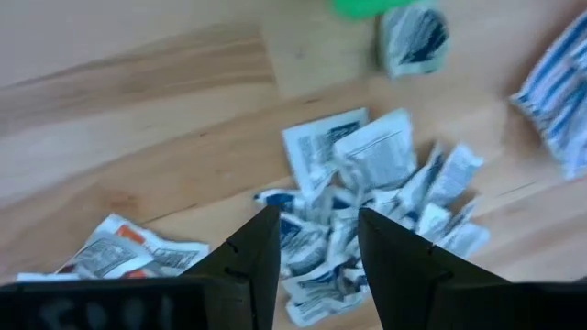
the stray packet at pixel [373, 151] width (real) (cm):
5
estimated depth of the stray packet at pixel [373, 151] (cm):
17
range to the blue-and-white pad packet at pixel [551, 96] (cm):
19
